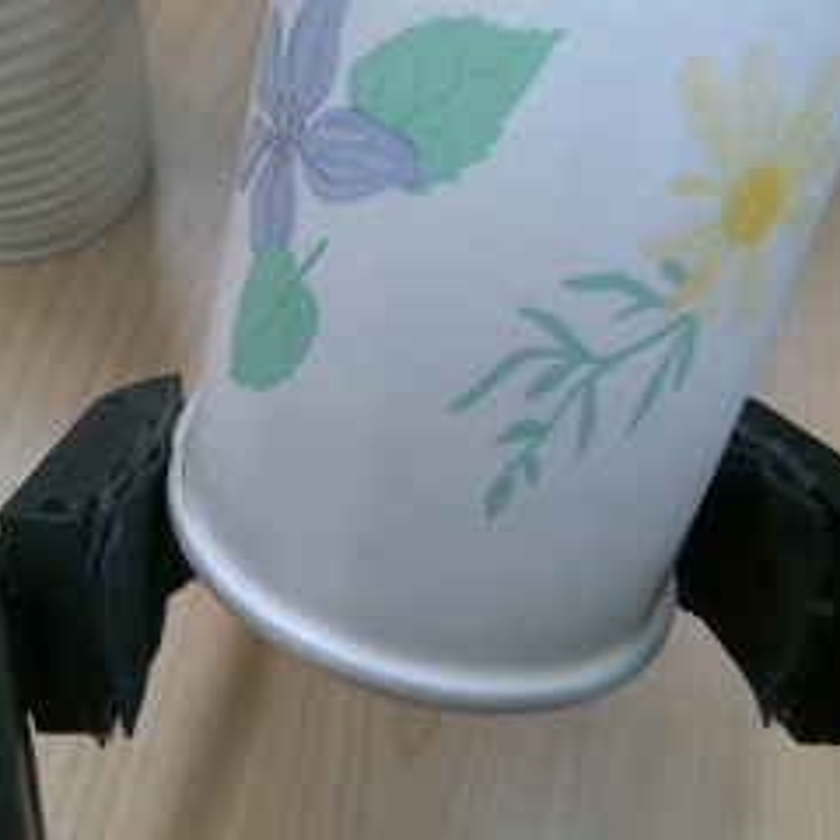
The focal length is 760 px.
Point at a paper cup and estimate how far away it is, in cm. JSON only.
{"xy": [537, 180], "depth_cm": 5.6}
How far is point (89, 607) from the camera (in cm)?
7.3
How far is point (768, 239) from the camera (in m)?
0.06
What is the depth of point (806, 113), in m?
0.06
